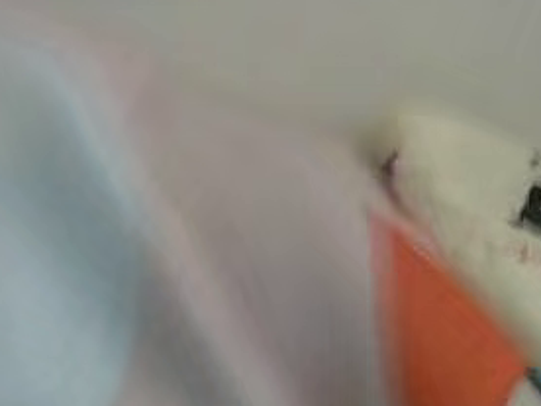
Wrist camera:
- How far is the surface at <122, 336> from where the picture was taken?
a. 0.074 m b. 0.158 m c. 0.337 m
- a.
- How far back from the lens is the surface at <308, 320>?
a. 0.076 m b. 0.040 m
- a.
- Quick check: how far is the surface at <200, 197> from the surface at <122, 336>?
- 0.017 m.
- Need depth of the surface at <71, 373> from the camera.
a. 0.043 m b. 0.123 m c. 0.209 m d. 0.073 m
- d.
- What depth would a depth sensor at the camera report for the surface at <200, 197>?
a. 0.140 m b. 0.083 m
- b.
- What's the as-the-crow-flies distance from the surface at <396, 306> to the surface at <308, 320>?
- 0.009 m.
